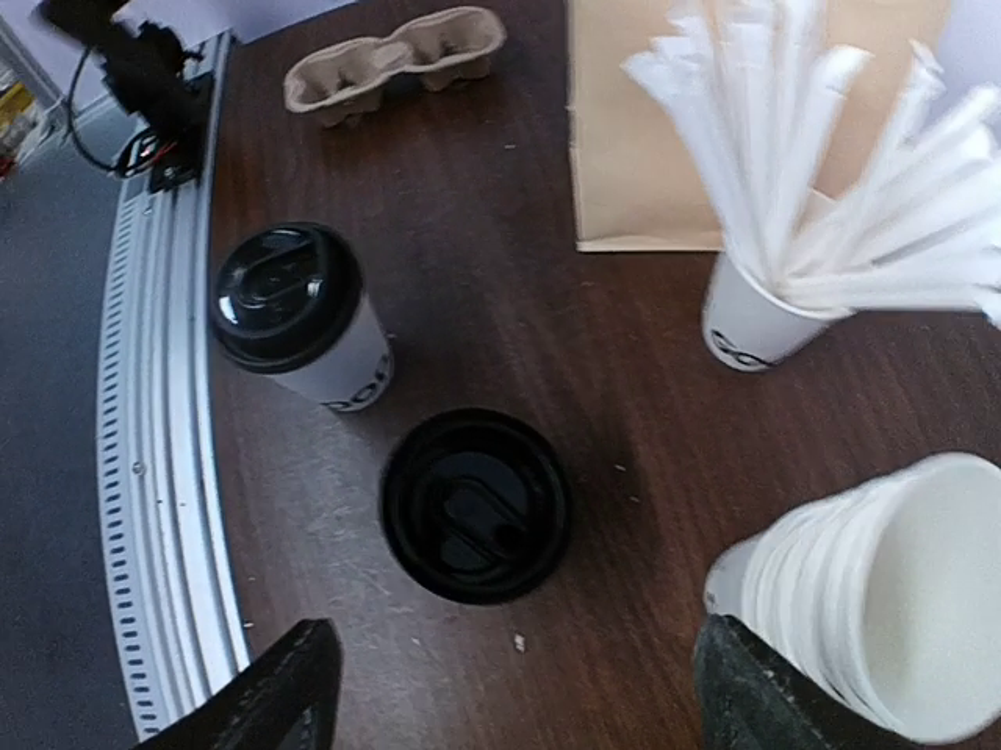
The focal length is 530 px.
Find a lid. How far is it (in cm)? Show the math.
Pixel: (474, 485)
Edges: (382, 507), (570, 507)
Size in pixels = 570 − 382 = 188 px
True size ≈ 8.5 cm
Depth = focal length × true size ÷ size in pixels = 530 × 8.5 ÷ 188 = 24.0 cm
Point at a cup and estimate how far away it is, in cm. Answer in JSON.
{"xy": [753, 328], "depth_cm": 27.7}
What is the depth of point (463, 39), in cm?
46.7
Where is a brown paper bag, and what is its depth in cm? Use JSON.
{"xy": [637, 186], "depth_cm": 31.7}
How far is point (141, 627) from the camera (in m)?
0.30
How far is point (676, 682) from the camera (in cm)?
27.3
